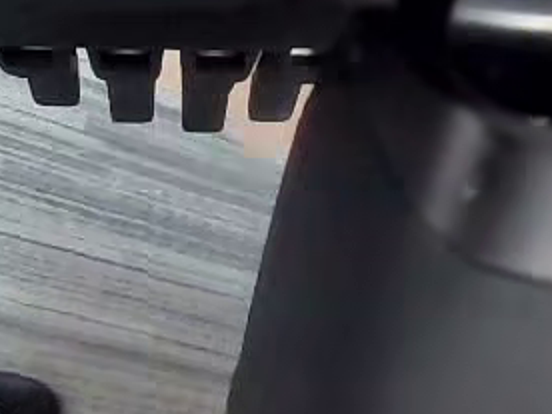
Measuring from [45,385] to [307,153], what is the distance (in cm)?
57.8

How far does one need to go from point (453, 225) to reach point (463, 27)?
0.01 m

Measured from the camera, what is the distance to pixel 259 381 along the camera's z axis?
6.3cm

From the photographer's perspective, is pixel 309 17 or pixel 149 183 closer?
pixel 309 17

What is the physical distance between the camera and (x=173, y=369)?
616mm

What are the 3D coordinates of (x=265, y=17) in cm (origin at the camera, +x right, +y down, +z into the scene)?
(-0.1, -1.9, 5.9)

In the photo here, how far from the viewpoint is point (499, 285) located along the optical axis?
43 mm

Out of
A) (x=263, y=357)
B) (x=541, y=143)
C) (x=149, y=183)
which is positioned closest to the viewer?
(x=541, y=143)

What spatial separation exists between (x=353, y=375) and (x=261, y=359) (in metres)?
0.01

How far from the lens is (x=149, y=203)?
0.64m

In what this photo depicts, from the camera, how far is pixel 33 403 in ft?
1.78

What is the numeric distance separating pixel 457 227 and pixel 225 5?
0.03m

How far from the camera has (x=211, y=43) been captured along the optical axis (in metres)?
0.07

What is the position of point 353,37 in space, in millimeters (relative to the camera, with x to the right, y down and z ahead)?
(6, -15, 53)

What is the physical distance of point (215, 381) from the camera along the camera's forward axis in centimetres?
63.5

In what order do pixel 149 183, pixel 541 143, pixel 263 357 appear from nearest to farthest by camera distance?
1. pixel 541 143
2. pixel 263 357
3. pixel 149 183

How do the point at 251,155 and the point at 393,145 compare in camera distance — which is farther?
the point at 251,155

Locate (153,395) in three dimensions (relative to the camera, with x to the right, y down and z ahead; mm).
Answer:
(-127, 194, 602)

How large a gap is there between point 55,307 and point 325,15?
57.6 centimetres

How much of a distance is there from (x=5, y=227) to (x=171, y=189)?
0.18 meters

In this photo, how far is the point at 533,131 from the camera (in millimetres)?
40

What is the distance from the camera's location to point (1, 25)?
2.41 inches

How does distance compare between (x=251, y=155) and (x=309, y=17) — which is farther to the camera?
(x=251, y=155)
